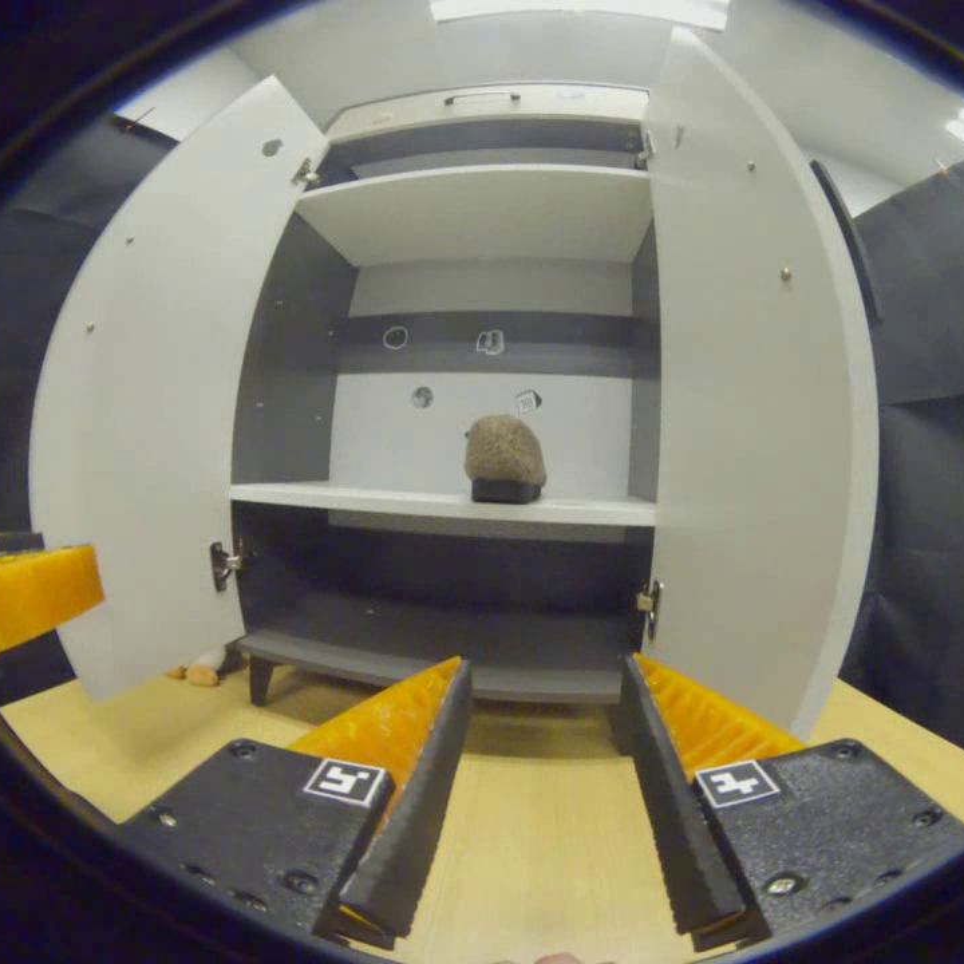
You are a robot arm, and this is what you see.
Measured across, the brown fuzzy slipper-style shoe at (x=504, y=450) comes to 6.9 centimeters.
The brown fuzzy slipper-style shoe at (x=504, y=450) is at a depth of 36.3 centimeters.
